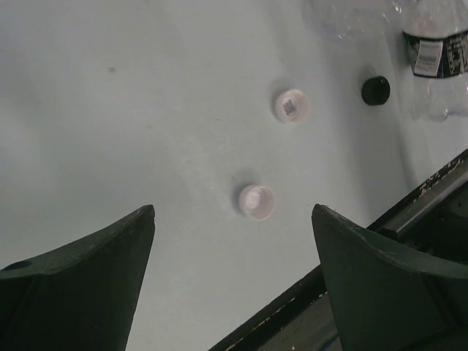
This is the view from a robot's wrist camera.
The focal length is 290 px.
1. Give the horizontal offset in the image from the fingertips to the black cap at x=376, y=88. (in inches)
5.9 in to the right
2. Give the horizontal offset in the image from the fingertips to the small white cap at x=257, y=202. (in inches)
0.9 in to the right
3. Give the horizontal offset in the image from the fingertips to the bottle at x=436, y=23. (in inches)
8.1 in to the right
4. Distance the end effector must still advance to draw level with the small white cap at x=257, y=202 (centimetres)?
~6.8 cm
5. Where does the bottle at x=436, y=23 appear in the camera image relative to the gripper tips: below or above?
above
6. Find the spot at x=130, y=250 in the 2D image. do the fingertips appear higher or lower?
higher
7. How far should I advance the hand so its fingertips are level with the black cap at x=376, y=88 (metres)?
~0.179 m
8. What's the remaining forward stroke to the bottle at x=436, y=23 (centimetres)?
~22.2 cm
